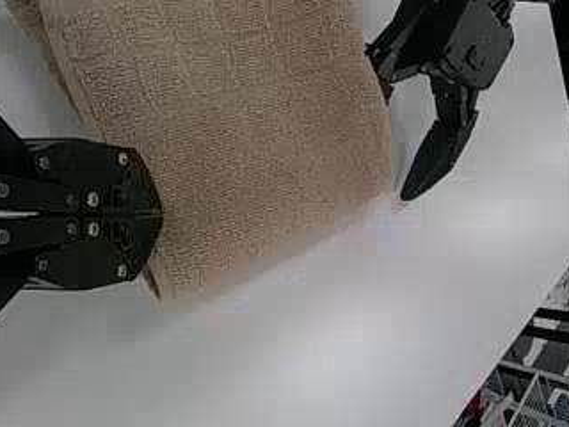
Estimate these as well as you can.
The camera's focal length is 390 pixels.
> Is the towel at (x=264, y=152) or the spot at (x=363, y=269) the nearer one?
the towel at (x=264, y=152)
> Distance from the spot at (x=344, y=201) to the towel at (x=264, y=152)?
69 mm
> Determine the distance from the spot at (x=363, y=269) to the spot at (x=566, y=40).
1758 mm
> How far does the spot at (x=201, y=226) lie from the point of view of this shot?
222 mm
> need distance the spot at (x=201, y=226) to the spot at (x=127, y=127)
66 mm
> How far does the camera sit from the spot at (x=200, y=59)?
223 mm
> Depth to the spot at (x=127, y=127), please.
202 mm
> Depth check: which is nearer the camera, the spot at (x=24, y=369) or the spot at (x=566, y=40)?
the spot at (x=24, y=369)
